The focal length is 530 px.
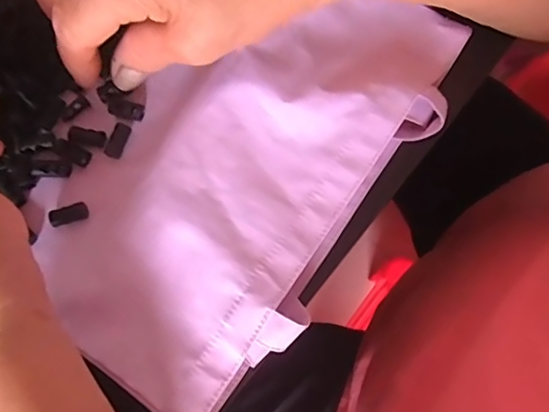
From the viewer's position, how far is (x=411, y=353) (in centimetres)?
33.4

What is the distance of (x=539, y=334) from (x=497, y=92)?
0.350 m

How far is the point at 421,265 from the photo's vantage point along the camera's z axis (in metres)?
0.459

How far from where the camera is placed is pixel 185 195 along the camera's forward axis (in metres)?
0.262

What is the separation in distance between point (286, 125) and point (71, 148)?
11.5 cm

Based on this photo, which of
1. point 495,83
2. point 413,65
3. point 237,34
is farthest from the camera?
point 495,83

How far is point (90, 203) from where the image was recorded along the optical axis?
279 mm

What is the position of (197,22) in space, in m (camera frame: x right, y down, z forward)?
(-0.031, -0.074, 0.215)

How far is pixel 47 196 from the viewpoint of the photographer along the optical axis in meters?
0.281

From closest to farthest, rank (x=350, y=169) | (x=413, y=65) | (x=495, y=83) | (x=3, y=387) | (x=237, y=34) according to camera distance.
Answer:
(x=3, y=387), (x=237, y=34), (x=350, y=169), (x=413, y=65), (x=495, y=83)

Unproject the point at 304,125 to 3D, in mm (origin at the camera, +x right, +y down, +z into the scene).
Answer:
(15, -41, 271)

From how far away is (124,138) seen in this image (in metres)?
0.286

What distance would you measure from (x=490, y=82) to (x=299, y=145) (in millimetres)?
337

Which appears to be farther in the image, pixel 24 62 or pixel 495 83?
pixel 495 83

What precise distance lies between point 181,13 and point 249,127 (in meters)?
0.076

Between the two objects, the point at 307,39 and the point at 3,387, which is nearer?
the point at 3,387

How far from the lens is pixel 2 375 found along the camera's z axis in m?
0.183

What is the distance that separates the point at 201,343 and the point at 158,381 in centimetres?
2.7

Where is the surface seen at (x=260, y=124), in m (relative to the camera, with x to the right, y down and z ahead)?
(-0.007, -0.042, 0.272)

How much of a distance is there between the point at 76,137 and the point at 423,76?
0.635 ft

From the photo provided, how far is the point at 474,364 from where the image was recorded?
0.263 m

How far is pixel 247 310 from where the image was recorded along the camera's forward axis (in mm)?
242

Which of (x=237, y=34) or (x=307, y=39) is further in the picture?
(x=307, y=39)
